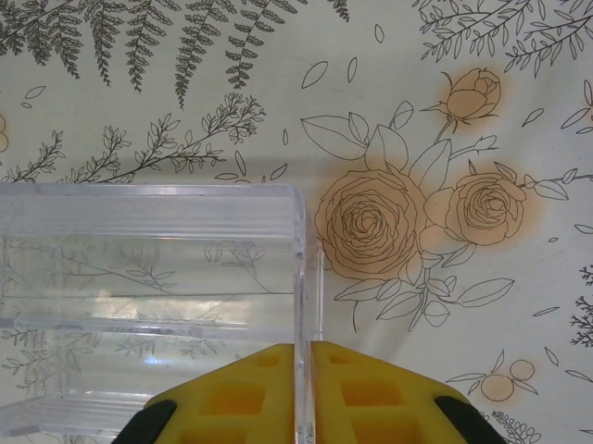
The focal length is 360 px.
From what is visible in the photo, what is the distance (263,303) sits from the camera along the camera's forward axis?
0.456 ft

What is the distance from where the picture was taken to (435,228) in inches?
5.14

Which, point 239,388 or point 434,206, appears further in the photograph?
point 434,206

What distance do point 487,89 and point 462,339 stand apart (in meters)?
0.091

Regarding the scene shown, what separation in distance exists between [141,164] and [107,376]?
3.49 inches

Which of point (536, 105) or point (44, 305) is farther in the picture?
point (44, 305)

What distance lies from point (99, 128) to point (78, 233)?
4.3cm

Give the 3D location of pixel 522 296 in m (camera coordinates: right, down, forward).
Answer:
(0.081, 0.027, 0.130)

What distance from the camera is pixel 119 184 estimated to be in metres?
0.140

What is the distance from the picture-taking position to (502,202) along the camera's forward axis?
0.128 m

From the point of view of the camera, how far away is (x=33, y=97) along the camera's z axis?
14.1cm

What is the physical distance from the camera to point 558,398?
13.2 centimetres

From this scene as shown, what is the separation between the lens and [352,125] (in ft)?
0.428

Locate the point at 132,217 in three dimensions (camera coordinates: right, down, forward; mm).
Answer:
(-66, -2, 141)

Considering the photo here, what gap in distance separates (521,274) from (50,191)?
0.183 meters

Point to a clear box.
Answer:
[149, 278]

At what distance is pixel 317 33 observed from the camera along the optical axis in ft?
0.423

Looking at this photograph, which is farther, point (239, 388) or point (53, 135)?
point (53, 135)
